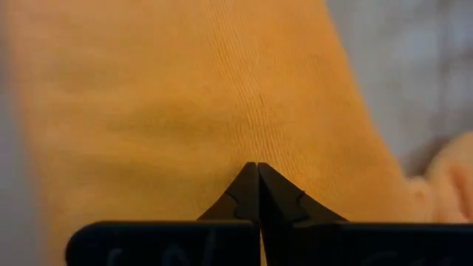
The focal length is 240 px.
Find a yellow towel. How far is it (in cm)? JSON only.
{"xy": [174, 89], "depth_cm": 11.6}
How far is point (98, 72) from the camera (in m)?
0.106
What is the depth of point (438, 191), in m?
0.160
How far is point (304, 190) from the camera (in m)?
0.126
